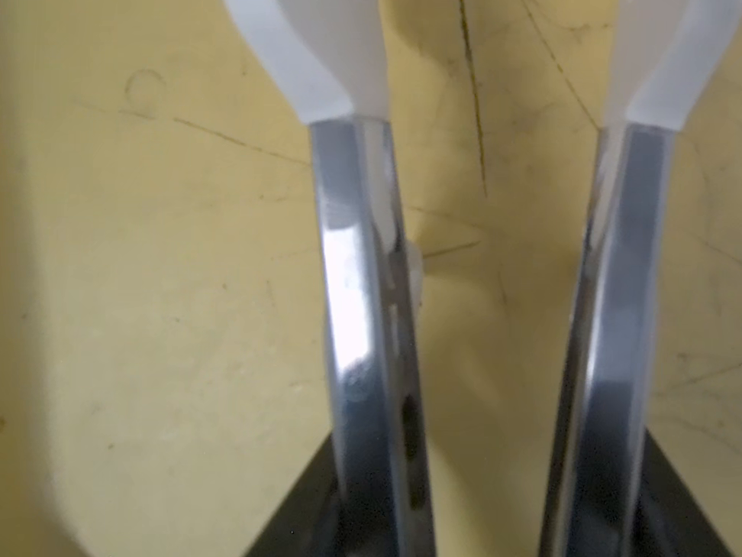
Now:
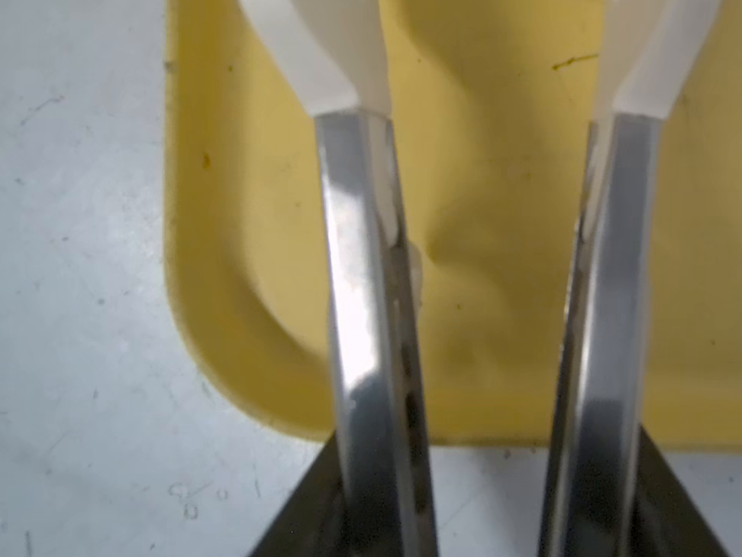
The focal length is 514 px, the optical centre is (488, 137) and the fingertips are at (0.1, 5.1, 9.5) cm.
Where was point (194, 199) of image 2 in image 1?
out of view
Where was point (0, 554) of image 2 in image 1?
out of view
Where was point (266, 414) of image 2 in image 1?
out of view
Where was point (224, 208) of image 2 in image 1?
[30, 460]
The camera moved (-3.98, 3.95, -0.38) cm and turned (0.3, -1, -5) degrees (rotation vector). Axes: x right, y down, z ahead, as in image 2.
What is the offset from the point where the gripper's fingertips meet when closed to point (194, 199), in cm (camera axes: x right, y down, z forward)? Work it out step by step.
Same point in image 1: out of view, so can't triangulate
Depth ≈ 10.7 cm
Right of the camera = (x - centre x) × depth / focal length = (194 - 488) × 10.7 / 514 = -6.1 cm
Down from the camera = (y - centre y) × depth / focal length = (199 - 137) × 10.7 / 514 = 1.3 cm
From the fingertips = (right, down, depth) - fingertips = (-6.1, 1.3, 10.7) - (0.1, 5.1, 9.5) = (-6.2, -3.8, 1.2) cm
Between the fingers? no
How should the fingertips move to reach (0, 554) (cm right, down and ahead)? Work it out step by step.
Same point in image 1: out of view, so can't triangulate
Depth ≈ 11.4 cm
Right of the camera ≈ -10.9 cm
Down from the camera ≈ 8.7 cm
From the fingertips = (right, down, depth) - fingertips = (-10.9, 8.7, 11.4) - (0.1, 5.1, 9.5) = (-11.0, 3.6, 1.9) cm
Between the fingers? no
